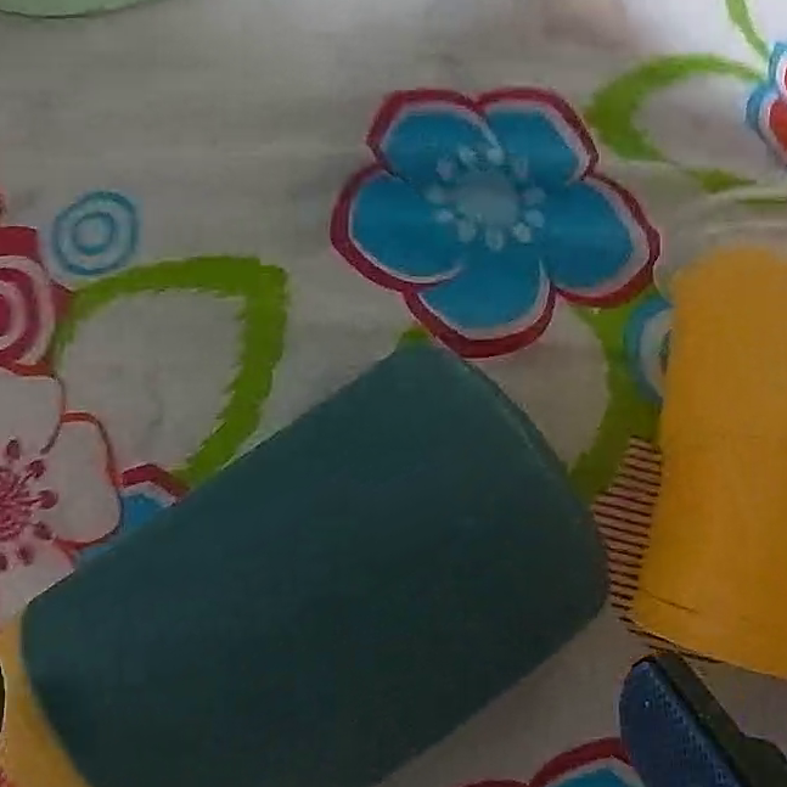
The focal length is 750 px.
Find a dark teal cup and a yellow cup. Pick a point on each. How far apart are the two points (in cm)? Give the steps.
Dark teal cup: at (313, 616), depth ≈ 11.6 cm
Yellow cup: at (783, 459), depth ≈ 10.6 cm
Offset in the image plane ≈ 8.2 cm
Depth offset = 11.6 − 10.6 = 1.0 cm
Distance = √(offset in the image plane² + depth offset²) = √(8.2² + 1.0²) = 8.3 cm
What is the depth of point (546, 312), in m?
0.173
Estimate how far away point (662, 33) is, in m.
0.184
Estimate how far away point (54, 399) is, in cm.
18.8
